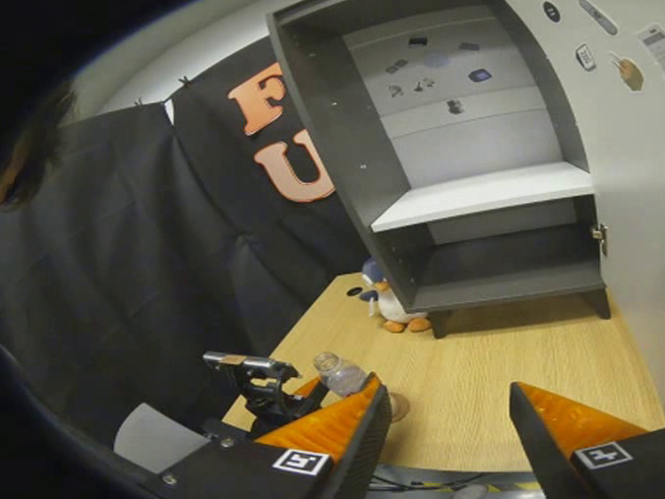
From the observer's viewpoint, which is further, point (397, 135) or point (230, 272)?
point (230, 272)

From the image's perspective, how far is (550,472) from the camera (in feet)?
0.17

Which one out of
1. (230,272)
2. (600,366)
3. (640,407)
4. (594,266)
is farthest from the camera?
(230,272)

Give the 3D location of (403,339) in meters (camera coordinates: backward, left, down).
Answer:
(-0.654, -0.160, 0.237)

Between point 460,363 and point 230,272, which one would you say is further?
point 230,272

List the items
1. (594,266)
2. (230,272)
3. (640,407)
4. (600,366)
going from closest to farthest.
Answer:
(640,407), (600,366), (594,266), (230,272)

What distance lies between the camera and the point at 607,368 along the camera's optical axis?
28.7cm

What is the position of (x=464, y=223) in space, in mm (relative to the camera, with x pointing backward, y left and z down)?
(-746, -350, -84)

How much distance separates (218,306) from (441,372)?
2.965 feet

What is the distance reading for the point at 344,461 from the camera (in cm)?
7.5

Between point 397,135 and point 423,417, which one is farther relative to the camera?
point 397,135

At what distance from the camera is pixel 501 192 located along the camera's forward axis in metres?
0.47

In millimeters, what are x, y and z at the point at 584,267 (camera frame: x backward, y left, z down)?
(-424, -480, 25)

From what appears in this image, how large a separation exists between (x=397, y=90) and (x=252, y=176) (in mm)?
541

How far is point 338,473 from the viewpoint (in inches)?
2.66

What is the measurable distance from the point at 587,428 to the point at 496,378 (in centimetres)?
45.2

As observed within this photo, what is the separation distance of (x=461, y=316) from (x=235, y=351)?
40.27 inches

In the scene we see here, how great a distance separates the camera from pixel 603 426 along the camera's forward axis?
52 millimetres

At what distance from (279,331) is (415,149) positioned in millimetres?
893

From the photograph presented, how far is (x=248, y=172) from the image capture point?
93.7 centimetres

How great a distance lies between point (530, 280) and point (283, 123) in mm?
863

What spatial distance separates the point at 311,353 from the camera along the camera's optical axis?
781mm

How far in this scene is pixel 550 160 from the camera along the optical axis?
1.888 ft
